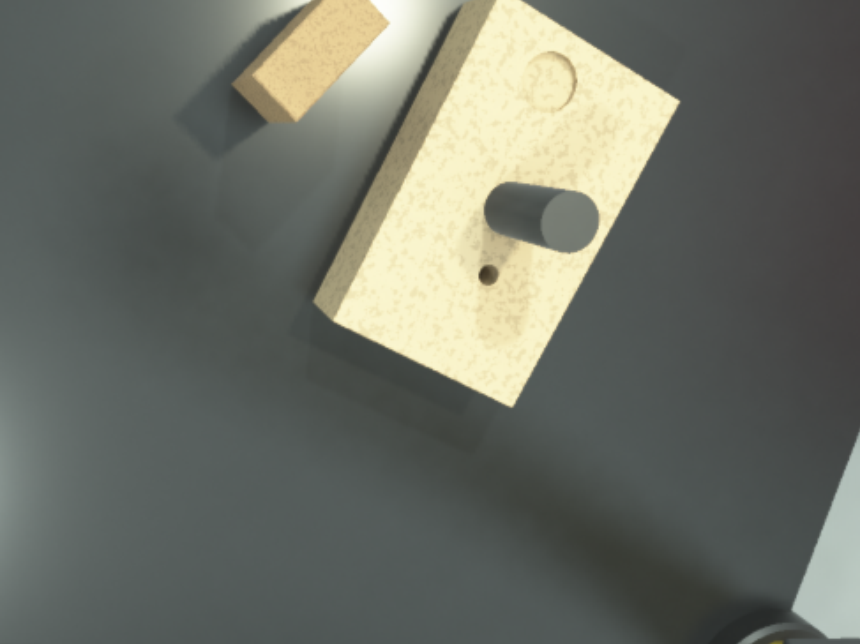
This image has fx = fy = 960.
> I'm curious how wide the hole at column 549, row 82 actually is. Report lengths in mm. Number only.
26
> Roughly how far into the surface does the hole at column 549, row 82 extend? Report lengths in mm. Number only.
4
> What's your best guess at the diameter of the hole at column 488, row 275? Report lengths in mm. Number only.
10
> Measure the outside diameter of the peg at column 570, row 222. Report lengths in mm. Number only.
25
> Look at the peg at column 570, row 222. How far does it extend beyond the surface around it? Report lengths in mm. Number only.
66
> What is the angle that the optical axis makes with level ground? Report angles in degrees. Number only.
70
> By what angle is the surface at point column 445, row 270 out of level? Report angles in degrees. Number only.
0
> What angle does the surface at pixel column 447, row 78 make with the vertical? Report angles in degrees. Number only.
1
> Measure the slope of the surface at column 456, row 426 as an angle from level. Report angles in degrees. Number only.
0
